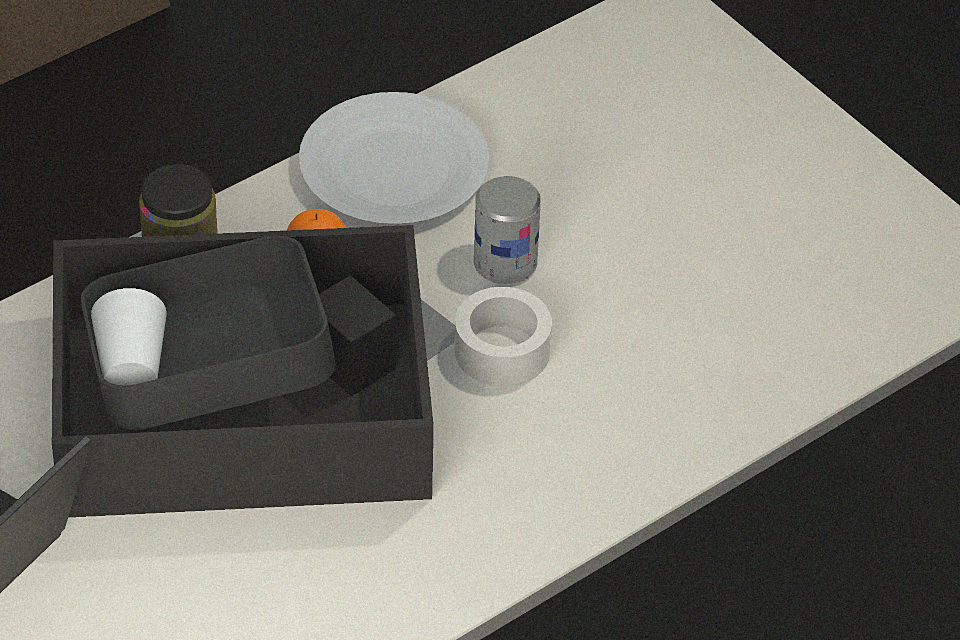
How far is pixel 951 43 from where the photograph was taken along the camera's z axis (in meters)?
5.187

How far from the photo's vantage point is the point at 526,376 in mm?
3526

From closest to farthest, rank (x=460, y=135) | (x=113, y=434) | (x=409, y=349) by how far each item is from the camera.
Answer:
(x=113, y=434) < (x=409, y=349) < (x=460, y=135)

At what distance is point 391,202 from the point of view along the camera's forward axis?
3719 millimetres

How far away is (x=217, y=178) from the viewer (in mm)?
4927

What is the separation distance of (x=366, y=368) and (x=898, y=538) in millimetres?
1232

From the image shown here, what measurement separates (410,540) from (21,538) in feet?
1.376

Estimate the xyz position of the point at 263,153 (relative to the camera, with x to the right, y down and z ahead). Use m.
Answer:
(-0.341, -0.262, 4.968)

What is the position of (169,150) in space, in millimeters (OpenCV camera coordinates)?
(-489, -267, 4968)

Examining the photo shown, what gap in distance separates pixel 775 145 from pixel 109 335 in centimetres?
90.3

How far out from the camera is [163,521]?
133.17 inches

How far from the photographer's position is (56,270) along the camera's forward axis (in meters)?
3.467

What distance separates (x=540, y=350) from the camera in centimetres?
351.3

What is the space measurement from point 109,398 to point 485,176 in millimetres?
639

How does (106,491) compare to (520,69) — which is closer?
(106,491)

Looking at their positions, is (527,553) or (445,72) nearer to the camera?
(527,553)

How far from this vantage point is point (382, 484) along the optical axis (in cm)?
338.7

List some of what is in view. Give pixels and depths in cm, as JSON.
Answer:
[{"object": "box", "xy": [359, 335], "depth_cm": 344.9}, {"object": "bin", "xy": [222, 331], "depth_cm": 345.3}]
